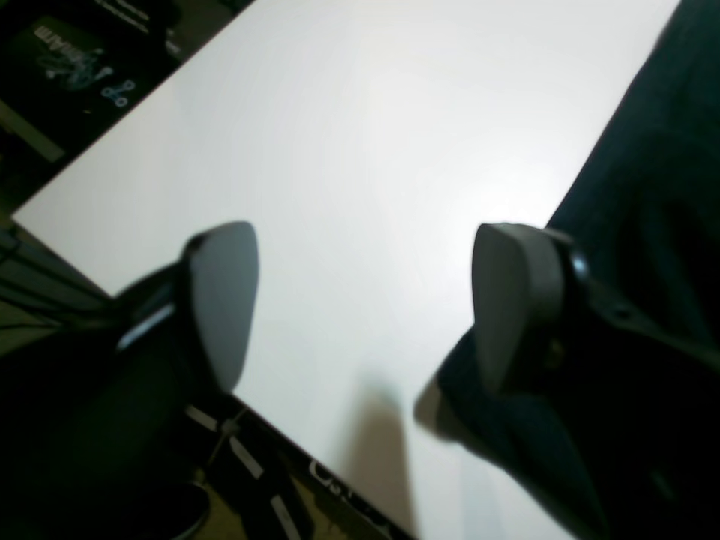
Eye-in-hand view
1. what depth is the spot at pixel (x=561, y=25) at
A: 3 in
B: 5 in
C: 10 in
C: 10 in
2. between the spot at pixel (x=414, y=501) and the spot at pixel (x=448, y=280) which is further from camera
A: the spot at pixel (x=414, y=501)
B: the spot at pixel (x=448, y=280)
B: the spot at pixel (x=448, y=280)
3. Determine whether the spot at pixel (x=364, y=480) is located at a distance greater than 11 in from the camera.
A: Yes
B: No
B: No
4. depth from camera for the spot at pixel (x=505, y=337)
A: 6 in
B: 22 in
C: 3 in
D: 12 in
C: 3 in
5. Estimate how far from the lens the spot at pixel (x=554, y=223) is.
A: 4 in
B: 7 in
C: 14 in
B: 7 in
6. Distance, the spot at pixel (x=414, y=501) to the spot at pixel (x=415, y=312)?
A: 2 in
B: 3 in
B: 3 in
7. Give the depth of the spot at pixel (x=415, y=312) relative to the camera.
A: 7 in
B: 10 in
A: 7 in
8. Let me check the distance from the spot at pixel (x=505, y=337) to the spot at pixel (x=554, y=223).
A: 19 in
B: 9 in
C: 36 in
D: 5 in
D: 5 in
